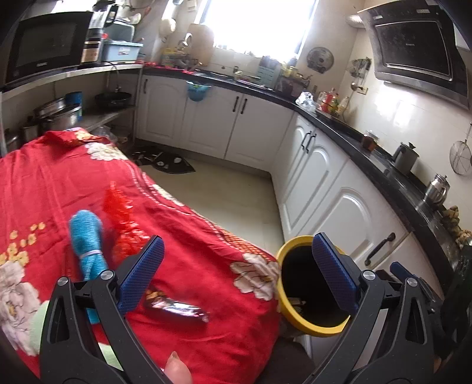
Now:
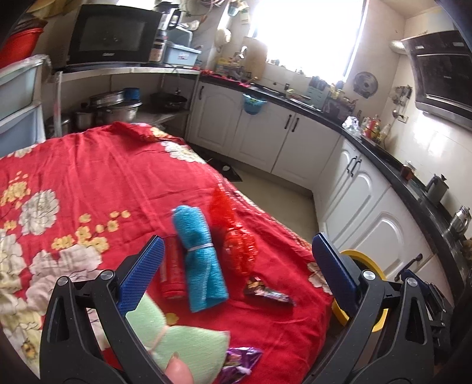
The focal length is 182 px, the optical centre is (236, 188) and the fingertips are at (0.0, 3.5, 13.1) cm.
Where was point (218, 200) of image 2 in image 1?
[108, 200]
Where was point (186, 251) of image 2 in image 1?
[78, 259]
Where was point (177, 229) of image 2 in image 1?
[71, 237]
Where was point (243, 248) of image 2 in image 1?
[128, 253]
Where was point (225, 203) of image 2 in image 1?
[116, 202]
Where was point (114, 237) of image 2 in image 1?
[32, 250]
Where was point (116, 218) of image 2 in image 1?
[35, 231]
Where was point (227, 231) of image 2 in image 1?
[119, 234]
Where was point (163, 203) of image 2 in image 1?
[73, 209]
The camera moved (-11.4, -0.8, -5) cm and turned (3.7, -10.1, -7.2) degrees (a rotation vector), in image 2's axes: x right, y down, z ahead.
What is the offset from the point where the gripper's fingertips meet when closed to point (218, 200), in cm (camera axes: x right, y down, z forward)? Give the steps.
Same point in image 1: (108, 200)
Lens distortion: too large to triangulate
Depth by eye ≈ 28.8 cm
Right of the camera = (x − centre x) × depth ÷ focal length = (218 − 236) × 28.8 ÷ 182 = -2.8 cm
Down from the camera = (y − centre y) × depth ÷ focal length = (200 − 188) × 28.8 ÷ 182 = 1.9 cm
From the fingertips = (right, down, depth) − fingertips = (-2.8, 1.9, 28.8) − (0.0, 3.5, 13.1) = (-2.8, -1.6, 15.7) cm
Between the fingers? no
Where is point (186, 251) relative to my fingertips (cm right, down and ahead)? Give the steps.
Same point in image 1: (78, 259)
Lens distortion: too large to triangulate
Depth by eye ≈ 23.7 cm
Right of the camera ≈ -6.9 cm
Down from the camera ≈ 8.8 cm
From the fingertips = (right, down, depth) − fingertips = (-6.9, 8.8, 23.7) − (0.0, 3.5, 13.1) = (-6.9, 5.3, 10.6) cm
Between the fingers? no
